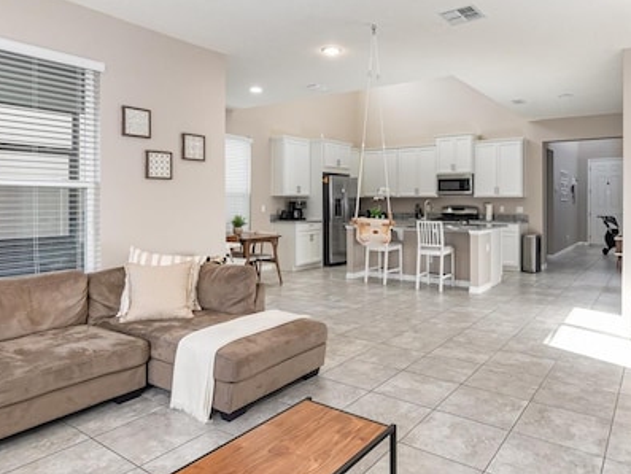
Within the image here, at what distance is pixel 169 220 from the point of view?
424 centimetres

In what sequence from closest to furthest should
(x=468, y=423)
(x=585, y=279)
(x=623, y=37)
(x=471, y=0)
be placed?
(x=468, y=423) < (x=471, y=0) < (x=623, y=37) < (x=585, y=279)

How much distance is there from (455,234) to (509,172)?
235 cm

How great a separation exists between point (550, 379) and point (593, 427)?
2.29 ft

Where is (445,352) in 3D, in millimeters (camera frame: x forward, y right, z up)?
(3810, 1091, -960)

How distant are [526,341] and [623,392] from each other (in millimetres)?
1129

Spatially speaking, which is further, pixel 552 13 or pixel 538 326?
pixel 538 326

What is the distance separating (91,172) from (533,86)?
5.22 m

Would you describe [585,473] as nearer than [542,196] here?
Yes

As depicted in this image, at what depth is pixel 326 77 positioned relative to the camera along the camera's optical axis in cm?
551

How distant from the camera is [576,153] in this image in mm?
12473

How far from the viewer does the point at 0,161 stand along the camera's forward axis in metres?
3.31

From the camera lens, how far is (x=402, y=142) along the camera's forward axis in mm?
9795

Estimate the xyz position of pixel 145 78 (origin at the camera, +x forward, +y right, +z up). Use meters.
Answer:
(4.06, -1.42, 1.33)

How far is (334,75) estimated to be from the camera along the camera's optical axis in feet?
17.8

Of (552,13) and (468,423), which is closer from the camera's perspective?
(468,423)

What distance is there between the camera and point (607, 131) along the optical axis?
764 centimetres

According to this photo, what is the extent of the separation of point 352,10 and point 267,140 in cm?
499

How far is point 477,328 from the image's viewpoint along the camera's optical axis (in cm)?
451

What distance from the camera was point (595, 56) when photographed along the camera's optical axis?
4574 mm

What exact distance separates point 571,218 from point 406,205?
17.9 ft

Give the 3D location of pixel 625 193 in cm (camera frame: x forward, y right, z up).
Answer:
(428, 296, 42)

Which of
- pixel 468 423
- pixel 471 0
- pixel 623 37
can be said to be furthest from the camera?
pixel 623 37
